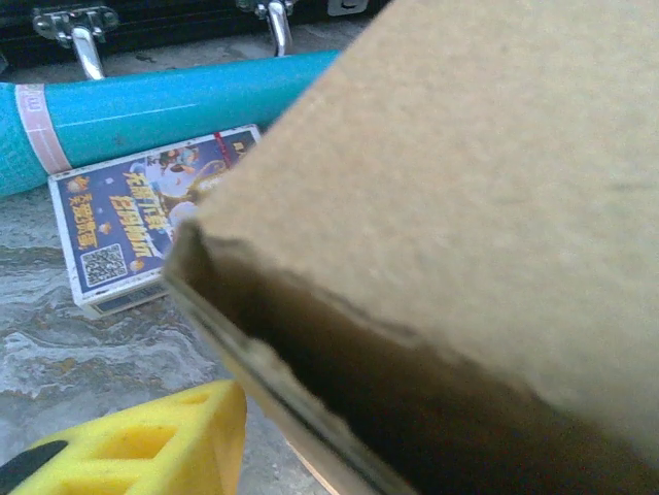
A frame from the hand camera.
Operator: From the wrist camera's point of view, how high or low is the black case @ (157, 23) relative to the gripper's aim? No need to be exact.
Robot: 9 centimeters up
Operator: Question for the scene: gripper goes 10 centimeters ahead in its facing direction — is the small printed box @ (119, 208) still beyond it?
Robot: no
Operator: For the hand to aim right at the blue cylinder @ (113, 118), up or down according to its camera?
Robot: up
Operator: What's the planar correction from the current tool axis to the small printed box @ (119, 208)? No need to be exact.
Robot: 9 centimeters to the left, then 2 centimeters up
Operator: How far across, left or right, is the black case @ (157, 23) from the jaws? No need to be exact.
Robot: 10 centimeters to the left
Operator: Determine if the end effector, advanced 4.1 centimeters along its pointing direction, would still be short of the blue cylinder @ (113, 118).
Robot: yes
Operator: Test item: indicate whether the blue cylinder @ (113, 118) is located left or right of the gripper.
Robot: left
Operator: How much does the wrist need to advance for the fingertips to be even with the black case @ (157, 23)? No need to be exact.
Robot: 17 centimeters
